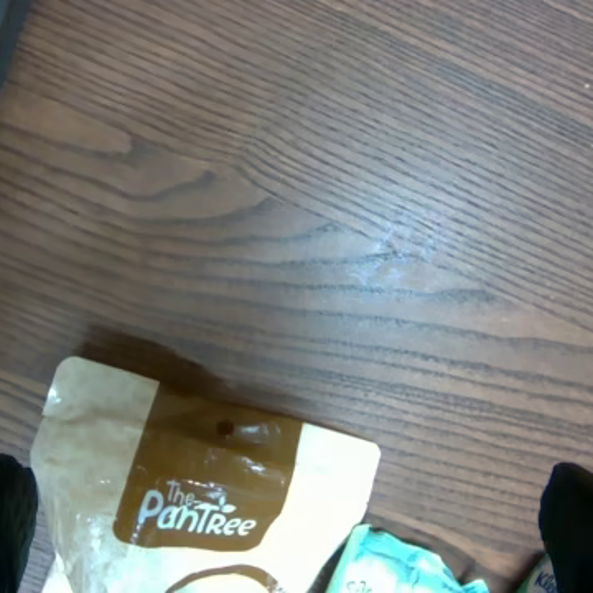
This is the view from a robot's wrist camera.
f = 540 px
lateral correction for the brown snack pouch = left
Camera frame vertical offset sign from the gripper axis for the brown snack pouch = down
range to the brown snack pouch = 23 cm
